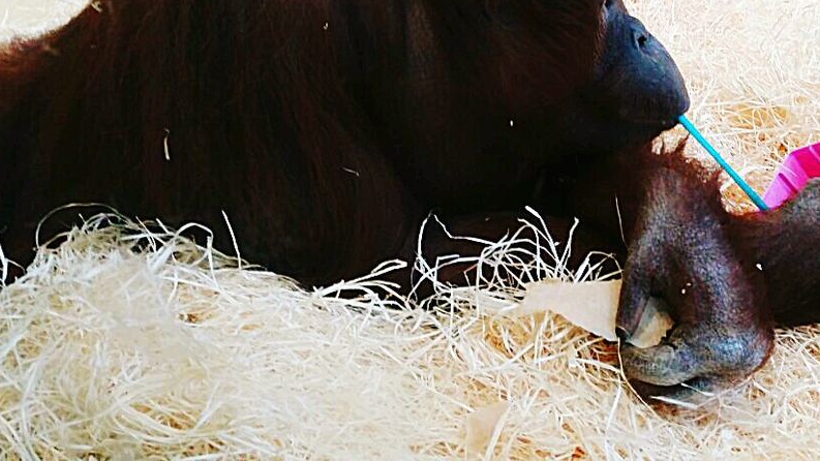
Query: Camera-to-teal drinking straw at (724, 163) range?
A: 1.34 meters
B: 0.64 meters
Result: A
